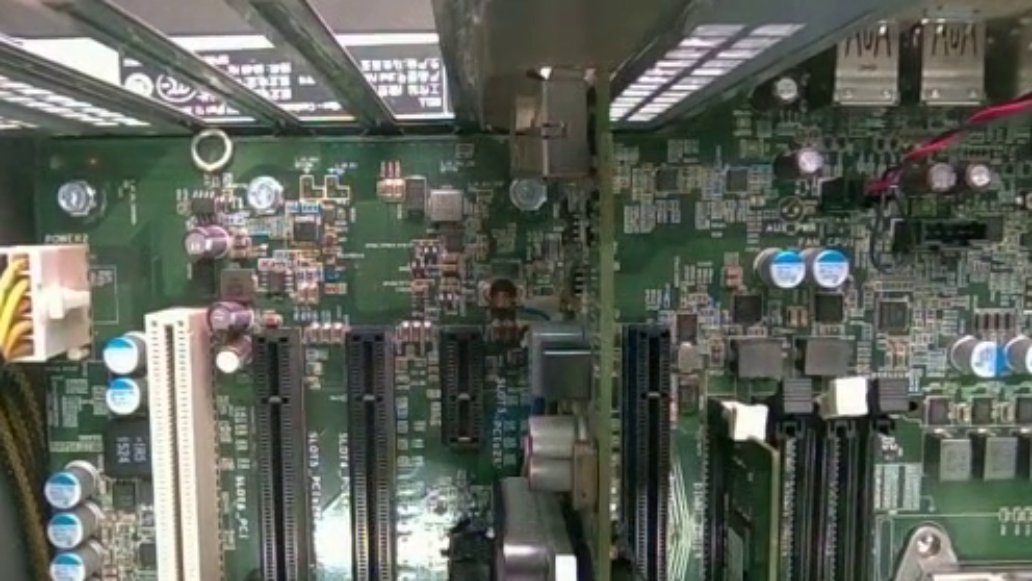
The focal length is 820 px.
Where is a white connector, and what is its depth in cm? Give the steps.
Location: (59, 267)
Endpoints: (33, 247), (38, 361)
Apparent size = √((38 − 33)² + (361 − 247)²) = 114 px
True size ≈ 2.3 cm
Distance from the camera = focal length × true size / apparent size = 820 × 2.3 / 114 = 16.5 cm
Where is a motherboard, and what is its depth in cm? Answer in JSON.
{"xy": [881, 430], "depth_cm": 17.6}
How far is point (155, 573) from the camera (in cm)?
18.9
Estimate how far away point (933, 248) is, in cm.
18.1
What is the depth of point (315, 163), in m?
0.181
